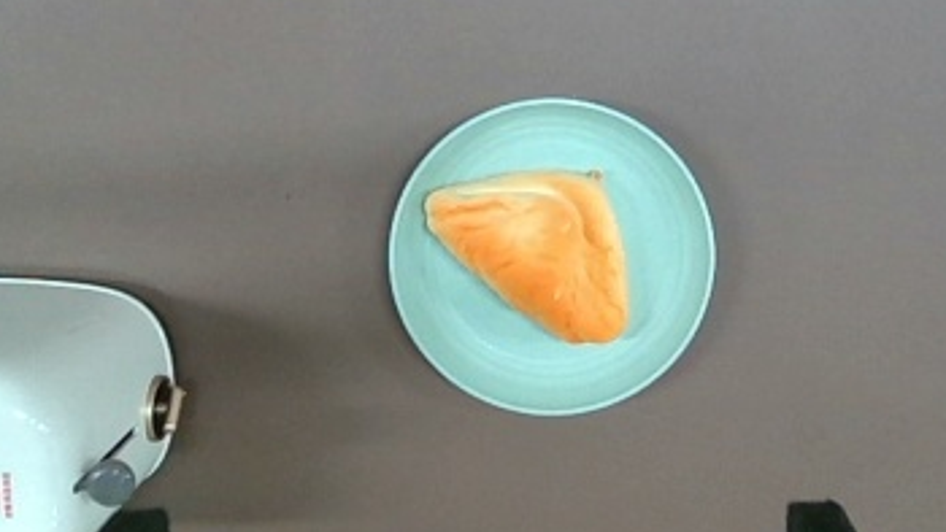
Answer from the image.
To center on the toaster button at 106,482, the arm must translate left.
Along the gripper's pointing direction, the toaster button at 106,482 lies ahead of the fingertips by 35.3 cm.
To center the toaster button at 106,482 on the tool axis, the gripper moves 22.1 cm to the left and 16.8 cm down.
